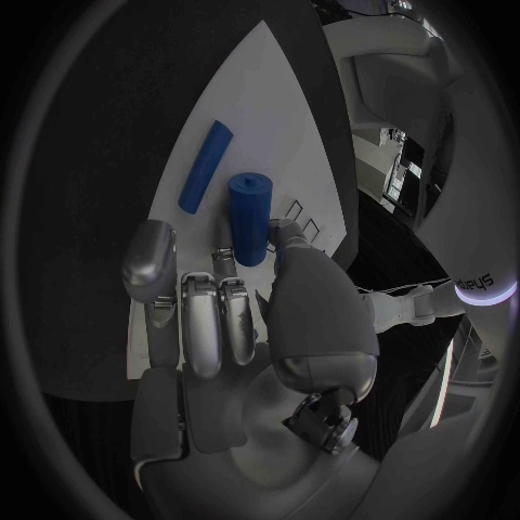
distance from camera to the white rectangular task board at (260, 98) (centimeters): 8.2
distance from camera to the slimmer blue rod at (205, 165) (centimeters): 7.7
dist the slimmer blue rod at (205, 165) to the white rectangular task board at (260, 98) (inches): 2.4
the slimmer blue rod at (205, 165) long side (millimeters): 50
